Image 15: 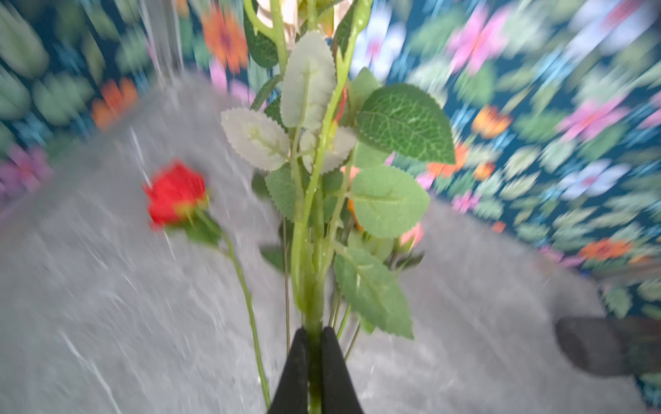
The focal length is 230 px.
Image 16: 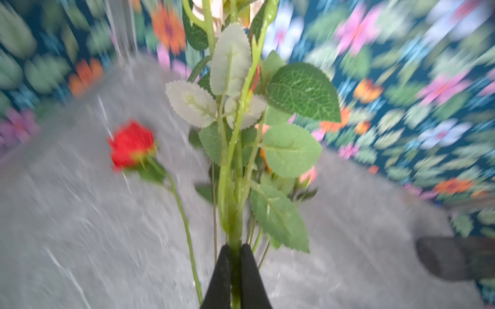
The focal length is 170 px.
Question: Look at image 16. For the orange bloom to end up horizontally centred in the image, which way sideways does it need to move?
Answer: Left.

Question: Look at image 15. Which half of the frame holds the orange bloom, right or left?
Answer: Right.

